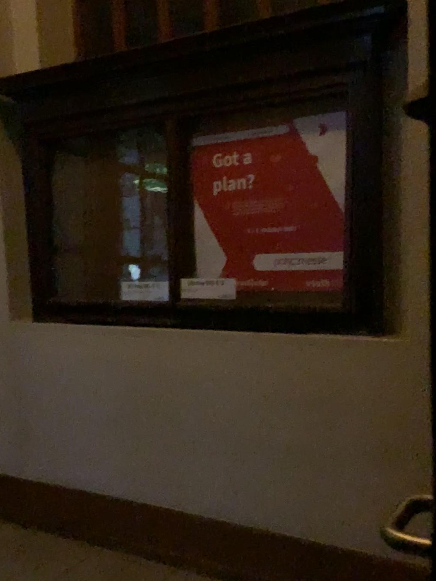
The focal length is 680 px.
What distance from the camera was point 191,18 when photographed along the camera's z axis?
3182 millimetres

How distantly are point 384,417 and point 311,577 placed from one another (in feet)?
2.20

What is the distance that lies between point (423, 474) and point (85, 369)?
147cm

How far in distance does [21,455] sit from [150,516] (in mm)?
784

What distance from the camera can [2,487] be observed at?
3.25 meters

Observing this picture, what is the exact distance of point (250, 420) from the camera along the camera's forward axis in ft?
8.40

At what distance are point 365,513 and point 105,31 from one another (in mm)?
2431

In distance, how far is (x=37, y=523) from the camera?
3115 millimetres

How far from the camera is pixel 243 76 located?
249 centimetres

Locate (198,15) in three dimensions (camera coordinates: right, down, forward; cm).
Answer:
(-9, -126, 315)

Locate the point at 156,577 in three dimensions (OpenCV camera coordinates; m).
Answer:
(-0.24, 1.12, 2.61)

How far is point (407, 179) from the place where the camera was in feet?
7.75

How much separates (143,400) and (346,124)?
135 centimetres

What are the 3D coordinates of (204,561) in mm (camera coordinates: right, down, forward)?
(-52, 1072, 2666)

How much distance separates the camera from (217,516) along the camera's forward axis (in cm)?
266

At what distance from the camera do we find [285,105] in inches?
96.6

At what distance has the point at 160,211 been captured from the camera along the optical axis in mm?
2825
